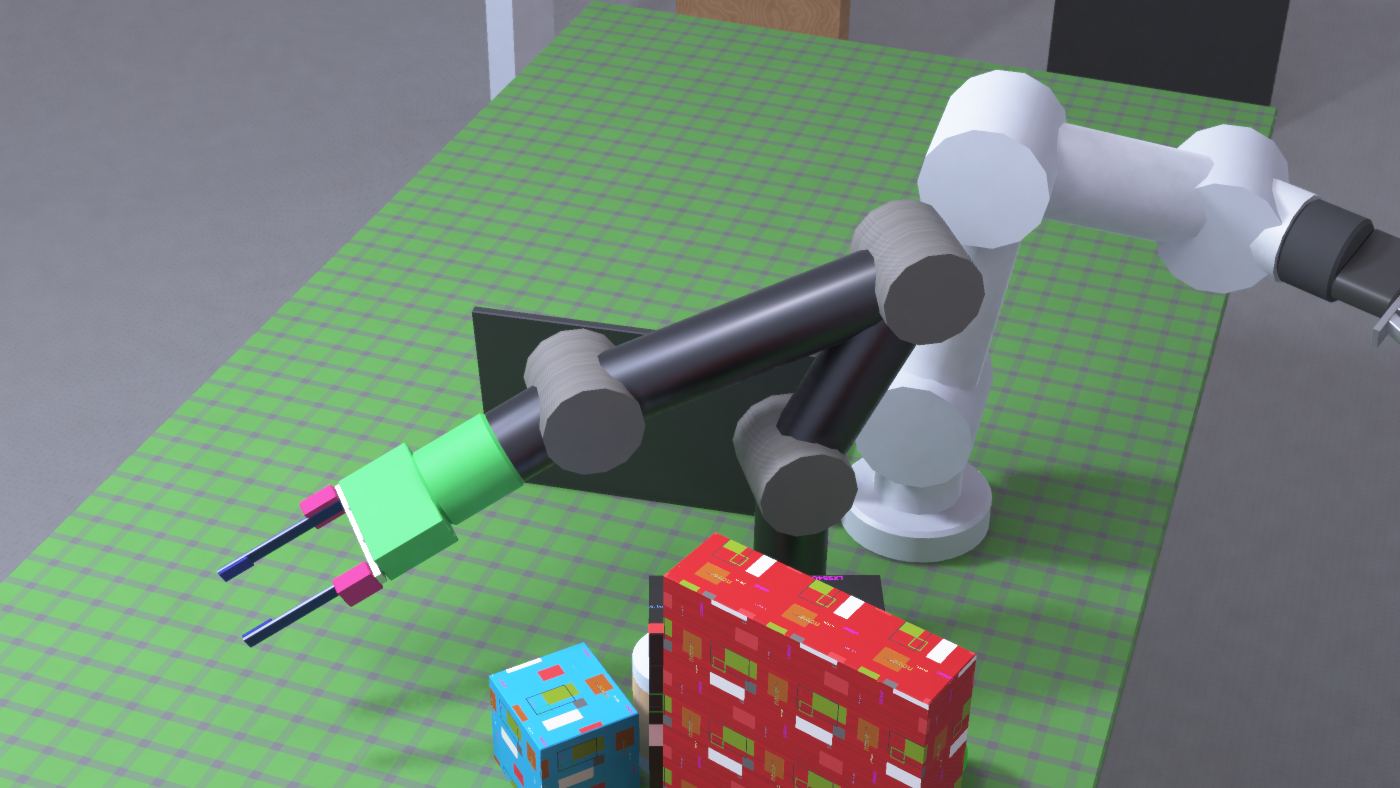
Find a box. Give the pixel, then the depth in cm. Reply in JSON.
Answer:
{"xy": [564, 724], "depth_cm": 145.7}

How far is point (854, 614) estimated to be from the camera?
1214mm

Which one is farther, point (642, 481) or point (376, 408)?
point (376, 408)

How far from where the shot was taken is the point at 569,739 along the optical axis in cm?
144.5

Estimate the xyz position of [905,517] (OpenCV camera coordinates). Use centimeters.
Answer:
(18.1, 10.9, 175.1)

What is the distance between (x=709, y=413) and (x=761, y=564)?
491 millimetres

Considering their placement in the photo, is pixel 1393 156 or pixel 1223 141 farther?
pixel 1393 156

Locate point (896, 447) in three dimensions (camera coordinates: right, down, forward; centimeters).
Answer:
(16.8, 4.6, 170.0)

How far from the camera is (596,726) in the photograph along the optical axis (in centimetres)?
145.5

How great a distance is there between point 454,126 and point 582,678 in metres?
2.941

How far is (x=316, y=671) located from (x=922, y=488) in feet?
1.769

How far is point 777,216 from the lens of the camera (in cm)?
226.6

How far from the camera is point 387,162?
415.6 centimetres

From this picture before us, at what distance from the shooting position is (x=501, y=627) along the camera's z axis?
5.502ft

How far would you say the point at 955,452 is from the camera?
1.686 m

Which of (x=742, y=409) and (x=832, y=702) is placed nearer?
(x=832, y=702)

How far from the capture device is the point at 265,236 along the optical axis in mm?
3896

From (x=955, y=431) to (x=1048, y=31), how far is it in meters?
3.254
